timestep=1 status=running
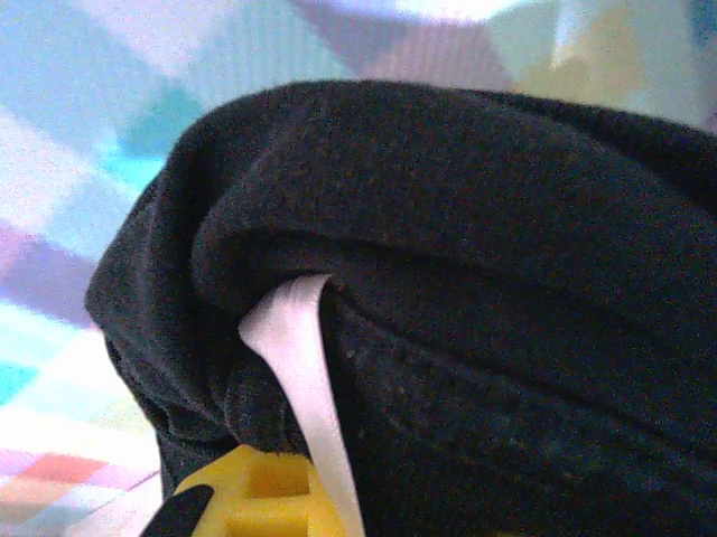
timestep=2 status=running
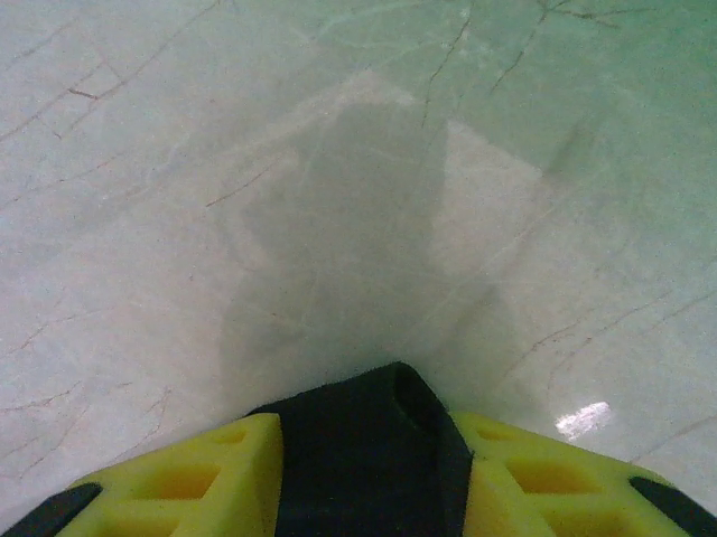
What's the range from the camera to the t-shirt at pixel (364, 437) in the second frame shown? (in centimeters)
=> approximately 9.2 cm
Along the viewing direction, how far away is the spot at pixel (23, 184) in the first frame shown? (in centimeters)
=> approximately 31.1 cm
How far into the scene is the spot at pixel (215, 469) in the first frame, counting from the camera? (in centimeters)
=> approximately 6.6 cm
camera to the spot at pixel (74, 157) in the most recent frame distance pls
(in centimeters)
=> approximately 8.6 cm
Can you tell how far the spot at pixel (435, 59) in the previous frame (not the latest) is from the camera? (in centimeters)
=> approximately 31.2 cm
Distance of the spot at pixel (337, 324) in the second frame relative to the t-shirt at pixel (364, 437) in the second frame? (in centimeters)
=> approximately 2.4 cm
